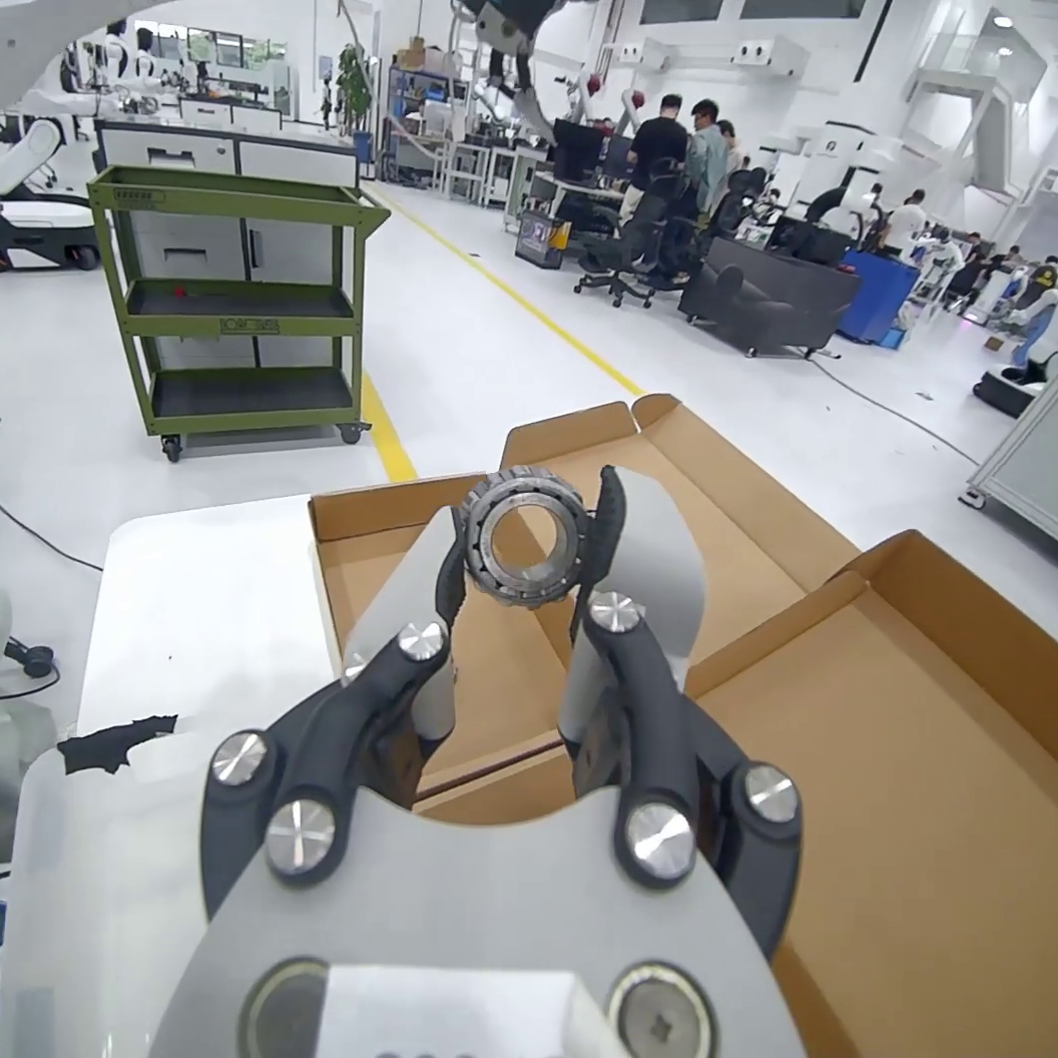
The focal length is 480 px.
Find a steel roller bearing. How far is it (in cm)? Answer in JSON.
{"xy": [520, 486], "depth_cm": 12.6}
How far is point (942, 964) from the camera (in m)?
0.230
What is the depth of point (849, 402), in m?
2.883
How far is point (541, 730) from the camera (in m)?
0.419
